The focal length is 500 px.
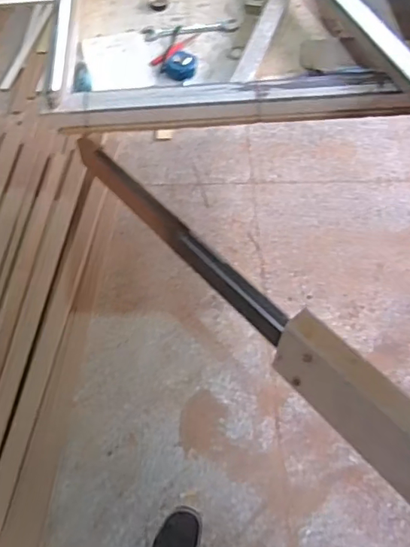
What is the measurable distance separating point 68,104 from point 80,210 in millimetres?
725

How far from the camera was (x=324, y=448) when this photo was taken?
140.9 cm

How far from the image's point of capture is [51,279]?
149.4cm

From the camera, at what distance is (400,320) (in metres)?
1.584

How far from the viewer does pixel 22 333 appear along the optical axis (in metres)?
1.396

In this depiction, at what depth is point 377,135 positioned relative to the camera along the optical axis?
1851 mm

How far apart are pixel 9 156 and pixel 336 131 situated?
1173 mm

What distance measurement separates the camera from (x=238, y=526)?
4.312 ft

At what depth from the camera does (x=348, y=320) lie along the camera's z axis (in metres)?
1.572

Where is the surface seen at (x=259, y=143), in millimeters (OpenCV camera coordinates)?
(191, -483, 1850)

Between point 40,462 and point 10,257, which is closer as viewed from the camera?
point 40,462

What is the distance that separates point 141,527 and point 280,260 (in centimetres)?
84.8

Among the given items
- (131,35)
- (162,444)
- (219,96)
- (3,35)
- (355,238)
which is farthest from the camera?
(3,35)

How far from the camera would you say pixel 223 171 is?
5.941 feet

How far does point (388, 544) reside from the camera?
4.346 feet

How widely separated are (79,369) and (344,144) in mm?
1208

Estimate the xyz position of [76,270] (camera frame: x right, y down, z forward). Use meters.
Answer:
(-0.404, -0.013, 1.537)

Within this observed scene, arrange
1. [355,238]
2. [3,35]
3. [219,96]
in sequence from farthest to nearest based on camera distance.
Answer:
[3,35]
[355,238]
[219,96]

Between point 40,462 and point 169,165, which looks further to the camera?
point 169,165

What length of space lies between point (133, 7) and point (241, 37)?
28.2 centimetres

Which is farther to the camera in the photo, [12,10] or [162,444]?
[12,10]

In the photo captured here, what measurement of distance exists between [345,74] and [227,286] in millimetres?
509

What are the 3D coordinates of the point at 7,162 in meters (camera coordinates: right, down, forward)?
(-0.663, -0.375, 1.582)
